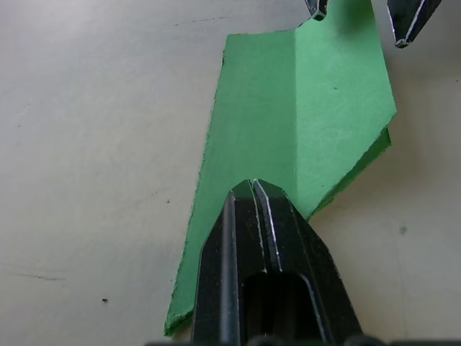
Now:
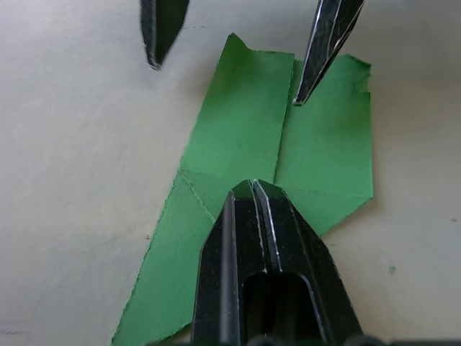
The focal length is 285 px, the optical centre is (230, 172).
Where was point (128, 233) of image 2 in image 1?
[151, 198]
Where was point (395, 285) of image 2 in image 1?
[407, 246]
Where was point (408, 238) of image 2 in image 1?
[421, 204]
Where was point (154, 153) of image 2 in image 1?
[175, 130]
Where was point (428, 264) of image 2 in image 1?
[441, 227]
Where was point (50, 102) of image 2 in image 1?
[84, 89]
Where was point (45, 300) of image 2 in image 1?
[78, 254]
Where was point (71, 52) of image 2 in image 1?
[102, 46]
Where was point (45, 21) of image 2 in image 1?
[80, 21]
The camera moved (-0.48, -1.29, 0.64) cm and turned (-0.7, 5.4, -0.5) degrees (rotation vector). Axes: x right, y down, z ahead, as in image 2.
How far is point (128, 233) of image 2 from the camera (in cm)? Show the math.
In image 1: (151, 198)
Lens distortion: small
With the camera's turn undone = (151, 198) rotated by (0.7, -5.4, 0.5) degrees = (121, 194)
Parallax in y = 194 − 233 = -39 px
Pixels from centre = 194 − 172 = 22 px
Depth = (focal length × move down − pixels from centre × move ahead) / parallax = (285 × (-1.29) − 22 × 0.64) / (-39) = (-367.65 − 14.08) / (-39) = -381.73 / (-39) = 9.8 cm
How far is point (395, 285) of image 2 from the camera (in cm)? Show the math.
In image 1: (407, 246)
Lens distortion: small
With the camera's turn undone = (407, 246) rotated by (0.7, -5.4, 0.5) degrees = (371, 240)
Parallax in y = 240 − 285 = -45 px
Pixels from centre = 240 − 172 = 68 px
Depth = (focal length × move down − pixels from centre × move ahead) / parallax = (285 × (-1.29) − 68 × 0.64) / (-45) = (-367.65 − 43.52) / (-45) = -411.17 / (-45) = 9.1 cm
